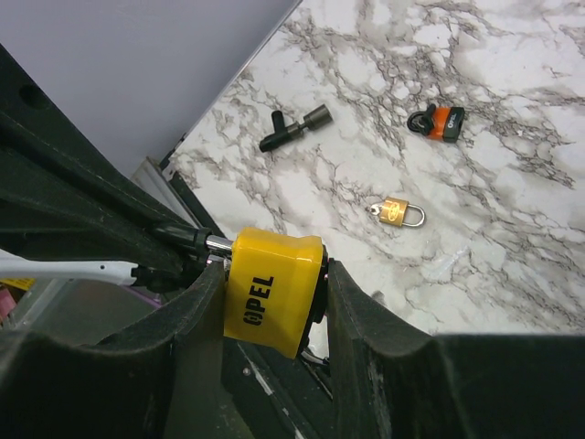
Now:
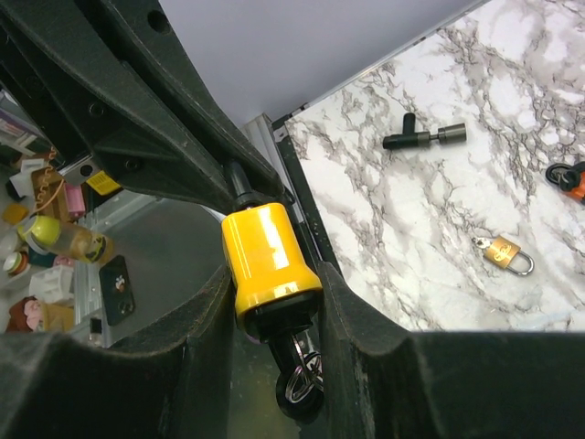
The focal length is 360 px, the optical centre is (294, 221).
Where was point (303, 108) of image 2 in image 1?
[182, 139]
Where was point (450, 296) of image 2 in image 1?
[364, 270]
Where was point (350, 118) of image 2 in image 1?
[226, 134]
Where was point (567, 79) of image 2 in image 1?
[398, 35]
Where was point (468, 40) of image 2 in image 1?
[307, 28]
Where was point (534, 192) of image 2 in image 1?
[404, 146]
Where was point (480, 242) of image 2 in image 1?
[373, 209]
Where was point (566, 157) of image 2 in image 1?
[419, 105]
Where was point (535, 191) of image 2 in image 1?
[404, 144]
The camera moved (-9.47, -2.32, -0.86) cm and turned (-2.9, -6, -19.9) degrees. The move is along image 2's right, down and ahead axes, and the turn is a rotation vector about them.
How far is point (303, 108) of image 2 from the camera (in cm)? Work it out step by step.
Same point in image 1: (182, 139)
Lens distortion: small
Without the rotation = (182, 139) rotated by (2.9, 6, 19.9) degrees = (257, 95)
Parallax in x = 257 - 303 = -46 px
Pixels from centre = 257 - 294 = -37 px
Depth = (focal length * move right - pixels from centre * move ahead) / parallax = (360 * (-9.47) - (-37) * (-0.86)) / (-46) = (-3409.2 - 31.82) / (-46) = -3441.02 / (-46) = 74.8 cm
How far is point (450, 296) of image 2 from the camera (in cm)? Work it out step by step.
Same point in image 1: (364, 270)
Lens distortion: small
Without the rotation = (364, 270) rotated by (2.9, 6, 19.9) degrees = (384, 281)
Parallax in x = 384 - 450 = -66 px
Pixels from centre = 384 - 294 = 90 px
Depth = (focal length * move right - pixels from centre * move ahead) / parallax = (360 * (-9.47) - 90 * (-0.86)) / (-66) = (-3409.2 - (-77.4)) / (-66) = -3331.8 / (-66) = 50.5 cm
